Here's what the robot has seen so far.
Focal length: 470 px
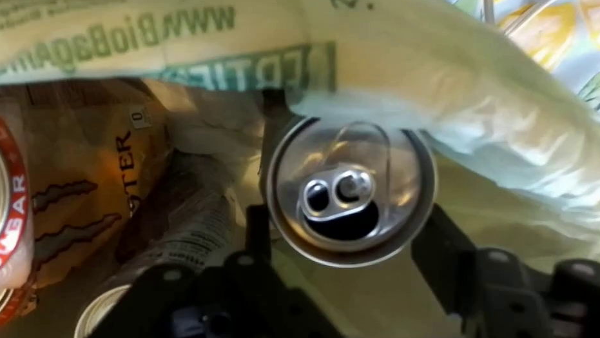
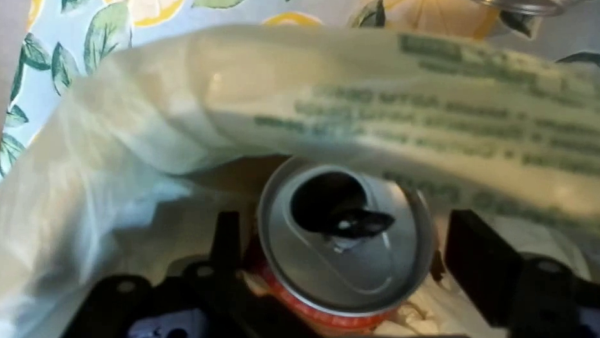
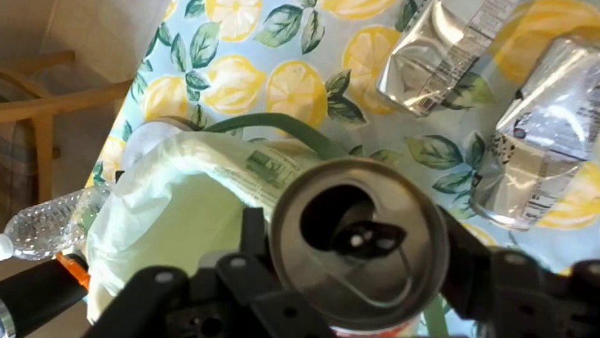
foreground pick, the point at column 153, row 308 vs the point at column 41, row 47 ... the point at column 153, row 308
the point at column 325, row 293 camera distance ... 13.4 cm
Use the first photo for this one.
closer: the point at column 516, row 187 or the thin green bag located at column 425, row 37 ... the thin green bag located at column 425, row 37
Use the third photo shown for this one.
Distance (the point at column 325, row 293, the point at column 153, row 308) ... 5.2 cm
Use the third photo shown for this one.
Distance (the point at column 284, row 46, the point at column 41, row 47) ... 153.1 cm
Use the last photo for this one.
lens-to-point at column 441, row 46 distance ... 38.2 cm
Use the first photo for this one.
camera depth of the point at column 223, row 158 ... 28.5 cm
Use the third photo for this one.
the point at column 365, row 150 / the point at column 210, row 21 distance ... 22.5 cm
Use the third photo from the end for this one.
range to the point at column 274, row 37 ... 10.4 cm
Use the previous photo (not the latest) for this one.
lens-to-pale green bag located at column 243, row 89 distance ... 8.3 cm
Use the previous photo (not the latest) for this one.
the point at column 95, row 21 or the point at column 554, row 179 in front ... the point at column 554, row 179
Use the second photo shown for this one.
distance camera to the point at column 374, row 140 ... 7.8 cm
